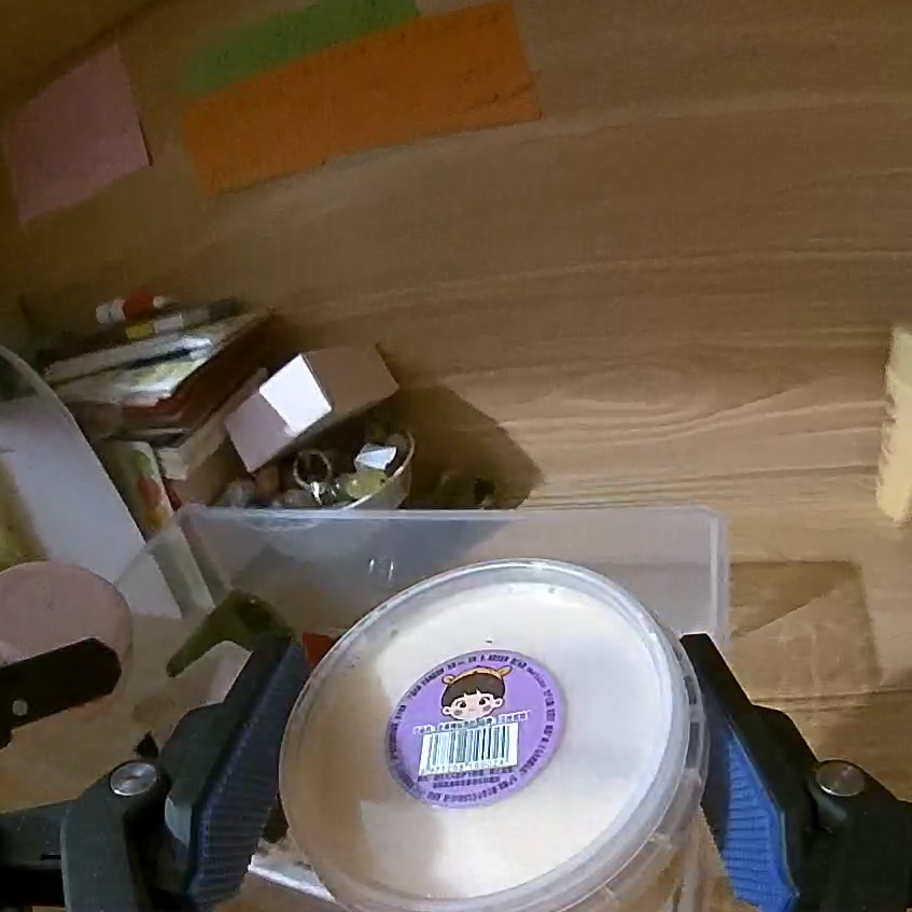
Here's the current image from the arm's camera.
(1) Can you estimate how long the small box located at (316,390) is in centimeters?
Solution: Approx. 9.6 cm
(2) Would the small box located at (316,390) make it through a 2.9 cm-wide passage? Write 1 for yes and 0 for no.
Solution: 0
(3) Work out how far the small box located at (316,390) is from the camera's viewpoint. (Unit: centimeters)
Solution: Approx. 32.2 cm
